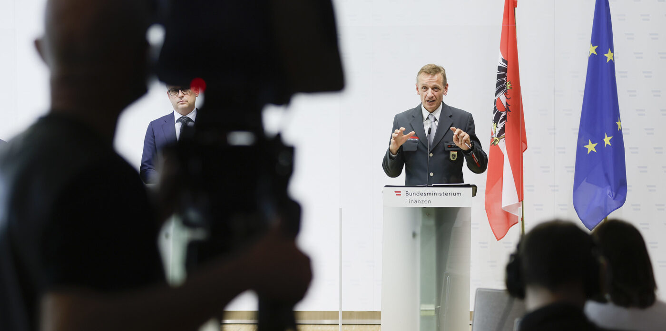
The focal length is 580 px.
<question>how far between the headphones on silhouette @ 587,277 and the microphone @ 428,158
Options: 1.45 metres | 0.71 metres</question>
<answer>1.45 metres</answer>
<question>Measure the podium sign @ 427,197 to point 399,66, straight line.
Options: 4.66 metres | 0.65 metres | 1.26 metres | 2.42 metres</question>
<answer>1.26 metres</answer>
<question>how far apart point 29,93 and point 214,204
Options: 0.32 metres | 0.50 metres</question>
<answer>0.50 metres</answer>
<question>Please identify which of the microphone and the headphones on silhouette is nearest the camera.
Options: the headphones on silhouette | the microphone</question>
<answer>the headphones on silhouette</answer>
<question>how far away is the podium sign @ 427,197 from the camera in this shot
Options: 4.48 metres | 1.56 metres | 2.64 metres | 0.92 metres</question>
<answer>2.64 metres</answer>
